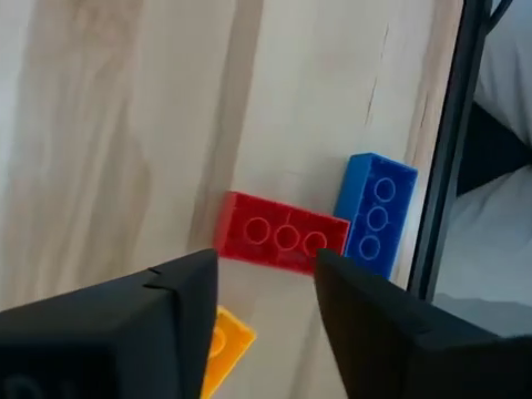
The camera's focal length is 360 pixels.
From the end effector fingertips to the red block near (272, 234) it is 6.9 centimeters.
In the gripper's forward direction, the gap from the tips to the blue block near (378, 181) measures 9.1 centimeters.
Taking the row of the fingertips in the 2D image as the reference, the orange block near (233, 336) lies below it.
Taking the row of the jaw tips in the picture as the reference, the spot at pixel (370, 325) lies below it.
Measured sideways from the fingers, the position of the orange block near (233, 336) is 1.1 centimeters to the left.
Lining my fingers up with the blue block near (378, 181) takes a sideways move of 6.7 centimeters to the right.
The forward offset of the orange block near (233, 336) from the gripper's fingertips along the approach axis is 4.7 centimeters.
